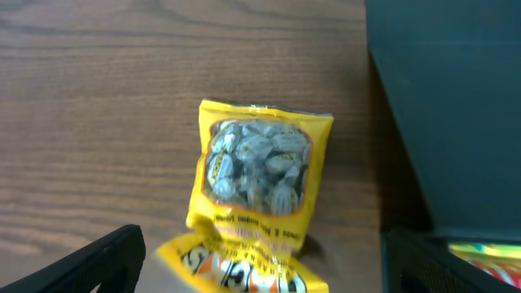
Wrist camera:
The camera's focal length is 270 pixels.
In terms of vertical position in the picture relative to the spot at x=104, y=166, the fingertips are further down.
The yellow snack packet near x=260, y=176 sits 89 millimeters from the gripper's fingertips.
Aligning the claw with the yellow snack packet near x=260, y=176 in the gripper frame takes 1 millimeter left and 26 millimeters down.
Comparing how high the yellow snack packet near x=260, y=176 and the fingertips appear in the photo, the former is higher.
